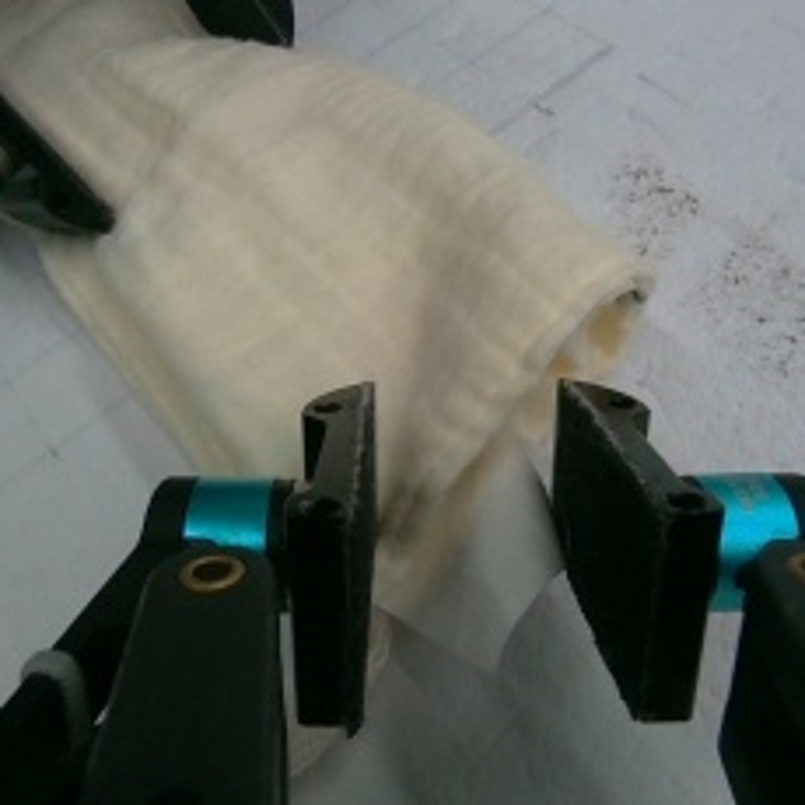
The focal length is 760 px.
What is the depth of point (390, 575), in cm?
9.9
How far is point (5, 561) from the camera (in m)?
0.13
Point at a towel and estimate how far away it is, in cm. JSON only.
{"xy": [341, 250], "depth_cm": 12.6}
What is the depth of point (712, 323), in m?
0.13
